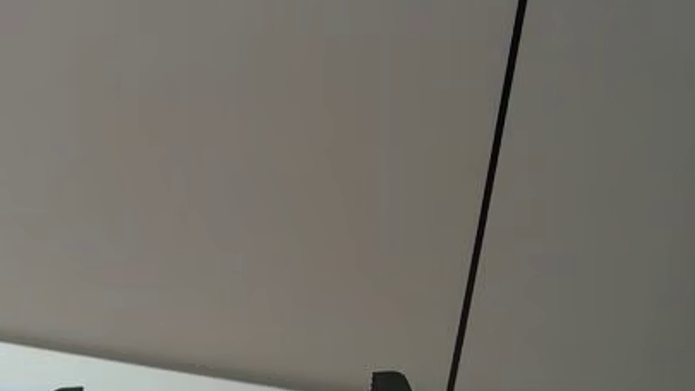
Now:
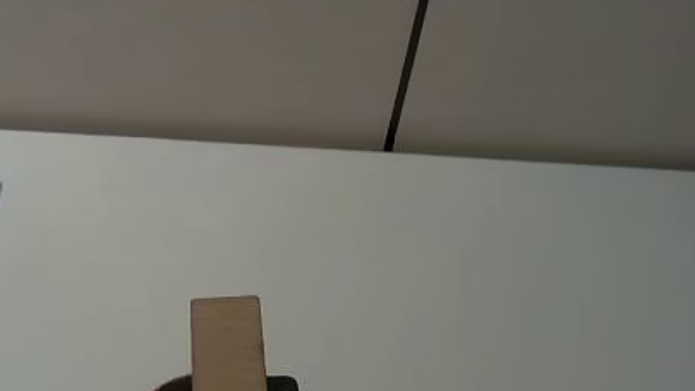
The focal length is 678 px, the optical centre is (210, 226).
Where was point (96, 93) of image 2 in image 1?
[238, 349]
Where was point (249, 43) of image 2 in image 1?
[353, 323]
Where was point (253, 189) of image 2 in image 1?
out of view
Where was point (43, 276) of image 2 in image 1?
out of view
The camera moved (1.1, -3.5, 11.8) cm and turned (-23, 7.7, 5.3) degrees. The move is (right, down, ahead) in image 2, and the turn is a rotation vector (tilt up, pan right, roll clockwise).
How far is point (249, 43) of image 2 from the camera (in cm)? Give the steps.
Match in image 1: (353, 323)
Lens distortion: small
Without the rotation = (353, 323) rotated by (23, -7.7, -5.3) degrees = (257, 37)
Disparity in x = 257 - 249 = 8 px, too small to triangulate
Depth by eye ≈ 29.8 cm
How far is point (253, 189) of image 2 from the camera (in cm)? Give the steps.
Match in image 1: out of view, so can't triangulate
Depth by eye ≈ 31.3 cm
